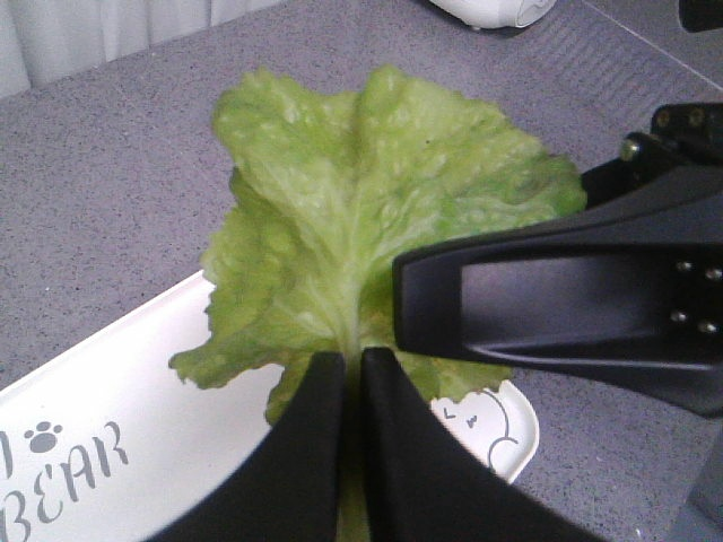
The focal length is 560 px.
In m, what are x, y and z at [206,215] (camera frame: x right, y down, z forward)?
(-0.123, -0.028, 0.486)

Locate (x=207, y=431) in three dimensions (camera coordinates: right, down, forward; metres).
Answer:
(-0.095, 0.125, 0.378)

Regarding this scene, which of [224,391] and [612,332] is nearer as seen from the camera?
[612,332]

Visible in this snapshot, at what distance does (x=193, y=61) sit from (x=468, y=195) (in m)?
0.526

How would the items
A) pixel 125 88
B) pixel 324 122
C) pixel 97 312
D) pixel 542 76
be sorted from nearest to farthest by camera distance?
pixel 324 122, pixel 97 312, pixel 125 88, pixel 542 76

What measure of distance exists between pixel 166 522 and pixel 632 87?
0.742m

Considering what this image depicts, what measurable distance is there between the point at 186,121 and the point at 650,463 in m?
0.502

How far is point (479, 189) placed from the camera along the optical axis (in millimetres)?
158

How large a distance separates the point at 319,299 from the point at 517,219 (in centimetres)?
5.8

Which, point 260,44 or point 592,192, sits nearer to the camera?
point 592,192

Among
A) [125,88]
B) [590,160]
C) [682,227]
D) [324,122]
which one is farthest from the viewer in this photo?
[590,160]

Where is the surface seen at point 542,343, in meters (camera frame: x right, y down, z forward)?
(0.045, 0.022, 0.130)

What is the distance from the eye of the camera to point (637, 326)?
0.431 ft

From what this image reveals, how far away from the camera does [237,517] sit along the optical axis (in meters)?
0.062

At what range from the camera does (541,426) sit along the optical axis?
436 mm

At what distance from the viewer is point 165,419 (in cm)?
37.6

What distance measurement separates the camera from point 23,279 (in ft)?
1.370

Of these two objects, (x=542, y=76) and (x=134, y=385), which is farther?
(x=542, y=76)

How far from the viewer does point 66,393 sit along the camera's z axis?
372 mm

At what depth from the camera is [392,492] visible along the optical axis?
0.225ft

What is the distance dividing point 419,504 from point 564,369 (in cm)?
7.2

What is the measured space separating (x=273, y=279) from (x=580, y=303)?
7.5cm

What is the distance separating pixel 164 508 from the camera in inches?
13.66
